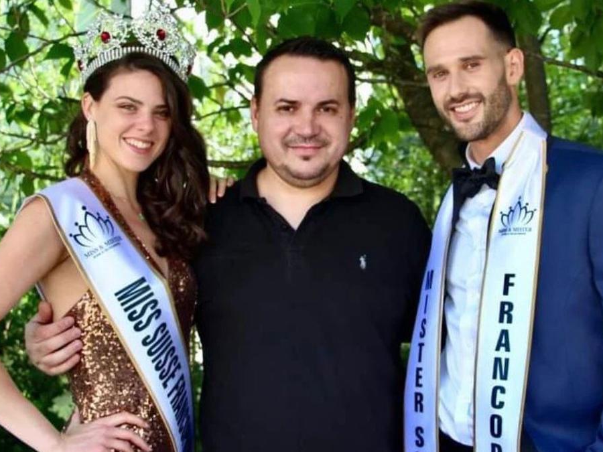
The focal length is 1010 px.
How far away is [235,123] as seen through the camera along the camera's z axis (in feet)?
15.9

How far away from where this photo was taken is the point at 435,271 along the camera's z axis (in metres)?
2.47

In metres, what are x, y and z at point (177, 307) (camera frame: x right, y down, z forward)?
(-0.32, 0.21, 2.59)

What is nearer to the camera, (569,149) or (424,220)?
(569,149)

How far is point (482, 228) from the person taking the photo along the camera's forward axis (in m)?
2.42

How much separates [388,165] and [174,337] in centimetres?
500

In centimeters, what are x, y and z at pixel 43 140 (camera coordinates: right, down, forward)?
(-101, -33, 395)

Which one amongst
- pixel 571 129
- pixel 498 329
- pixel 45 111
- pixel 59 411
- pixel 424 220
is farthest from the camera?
pixel 571 129

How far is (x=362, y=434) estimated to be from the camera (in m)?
2.51

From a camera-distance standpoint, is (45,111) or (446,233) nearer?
(446,233)

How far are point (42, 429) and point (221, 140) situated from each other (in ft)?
15.5

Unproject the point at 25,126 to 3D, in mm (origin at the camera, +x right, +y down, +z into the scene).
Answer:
(-1209, -435, 4428)

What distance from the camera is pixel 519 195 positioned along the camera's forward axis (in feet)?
7.50

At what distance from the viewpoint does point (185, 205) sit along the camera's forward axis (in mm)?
2666

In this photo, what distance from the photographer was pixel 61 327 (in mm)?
2417

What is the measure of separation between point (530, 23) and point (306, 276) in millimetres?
1008

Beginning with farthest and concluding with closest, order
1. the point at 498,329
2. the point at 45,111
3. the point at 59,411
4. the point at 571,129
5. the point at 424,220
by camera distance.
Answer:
the point at 571,129 > the point at 59,411 > the point at 45,111 > the point at 424,220 > the point at 498,329

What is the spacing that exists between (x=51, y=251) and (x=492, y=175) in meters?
1.06

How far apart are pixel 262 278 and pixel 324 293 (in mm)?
162

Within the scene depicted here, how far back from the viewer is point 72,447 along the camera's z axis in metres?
2.29

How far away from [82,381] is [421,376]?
828 mm

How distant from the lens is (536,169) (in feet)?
7.49
